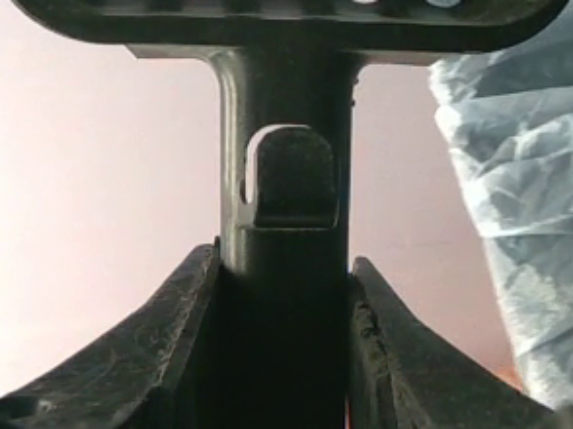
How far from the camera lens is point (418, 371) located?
0.088 metres

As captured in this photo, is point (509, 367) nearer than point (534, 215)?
No

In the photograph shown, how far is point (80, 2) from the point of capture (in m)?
0.130

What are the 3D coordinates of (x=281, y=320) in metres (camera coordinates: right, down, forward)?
(-0.001, 0.016, 0.121)

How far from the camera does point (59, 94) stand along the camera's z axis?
600 mm

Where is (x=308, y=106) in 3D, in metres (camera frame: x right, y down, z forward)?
(0.004, -0.018, 0.127)

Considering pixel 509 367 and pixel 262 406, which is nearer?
pixel 262 406

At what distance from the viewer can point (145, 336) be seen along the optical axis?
9.9cm

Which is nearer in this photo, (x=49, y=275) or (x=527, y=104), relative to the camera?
(x=527, y=104)

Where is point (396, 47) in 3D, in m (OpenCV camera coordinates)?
(0.018, -0.028, 0.127)

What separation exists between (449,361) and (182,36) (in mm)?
67

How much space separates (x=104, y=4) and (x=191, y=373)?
7.1cm

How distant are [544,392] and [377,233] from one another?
52.4 cm

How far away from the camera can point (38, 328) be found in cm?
71.8

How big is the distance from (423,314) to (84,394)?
0.681 metres

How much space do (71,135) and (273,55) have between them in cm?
52.5

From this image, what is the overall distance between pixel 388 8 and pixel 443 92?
0.069 metres

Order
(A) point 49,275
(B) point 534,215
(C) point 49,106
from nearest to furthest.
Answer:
(B) point 534,215, (C) point 49,106, (A) point 49,275

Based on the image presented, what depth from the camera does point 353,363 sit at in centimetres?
10.4

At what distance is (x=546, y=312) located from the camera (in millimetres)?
167

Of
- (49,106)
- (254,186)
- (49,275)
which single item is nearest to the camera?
(254,186)

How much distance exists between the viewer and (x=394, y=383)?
0.275 feet

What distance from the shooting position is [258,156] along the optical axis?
12.0 centimetres
